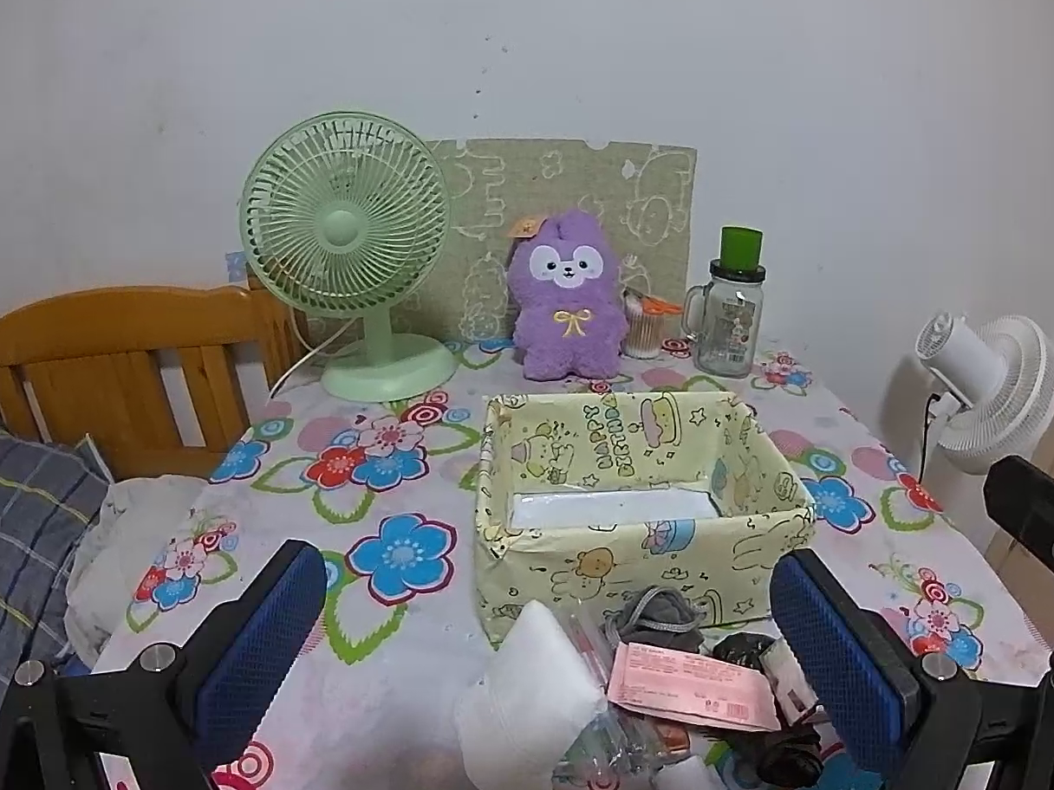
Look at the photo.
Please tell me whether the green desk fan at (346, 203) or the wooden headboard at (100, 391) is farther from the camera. The wooden headboard
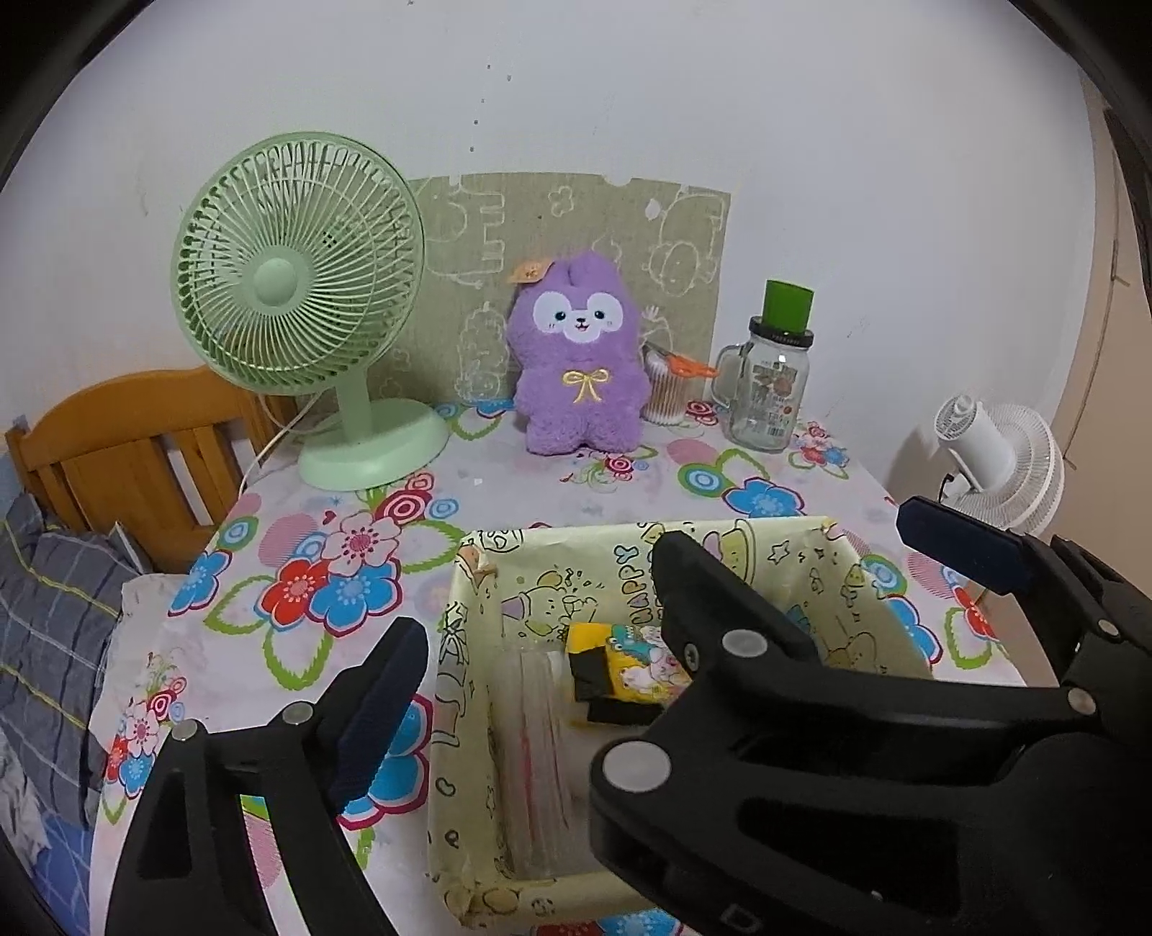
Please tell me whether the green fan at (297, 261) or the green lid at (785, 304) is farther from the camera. The green lid
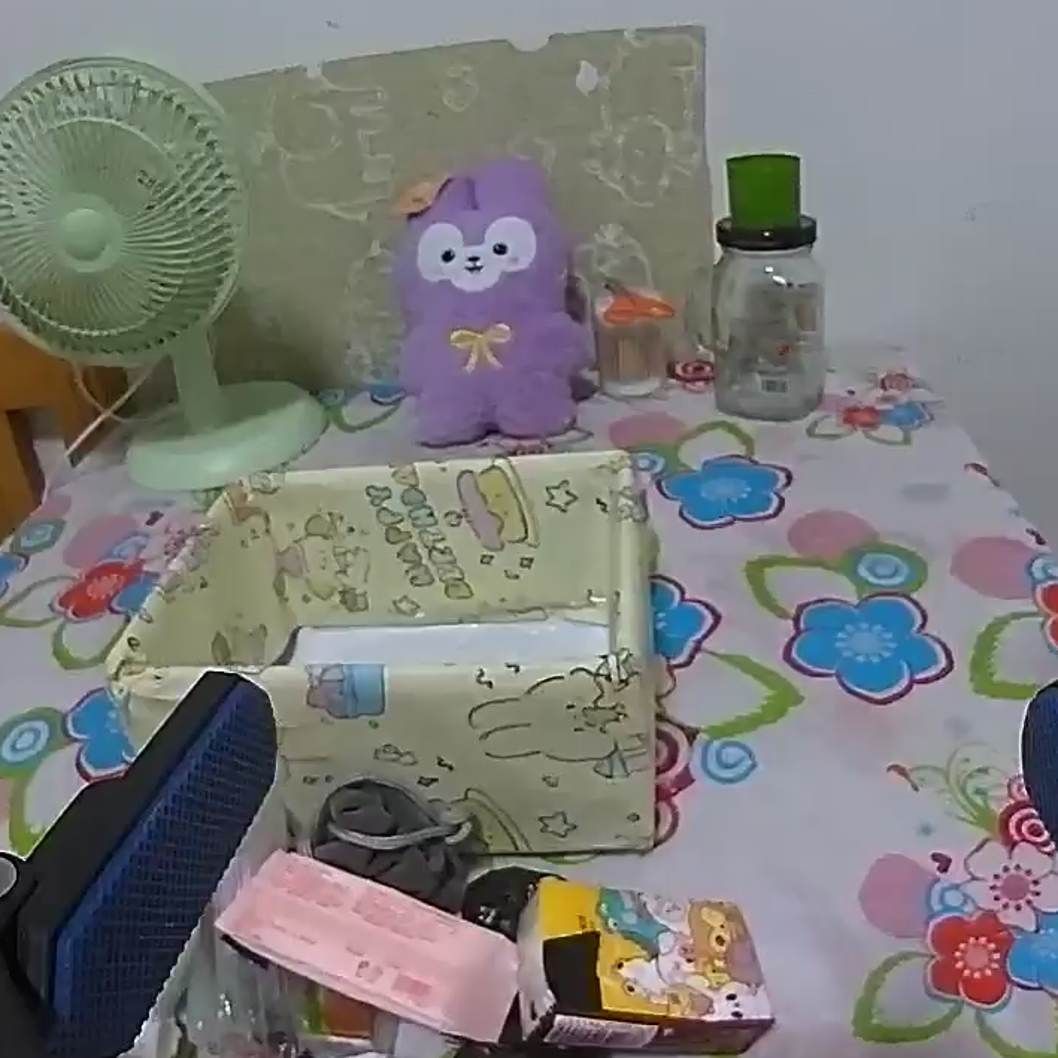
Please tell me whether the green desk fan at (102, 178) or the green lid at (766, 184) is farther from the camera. The green lid
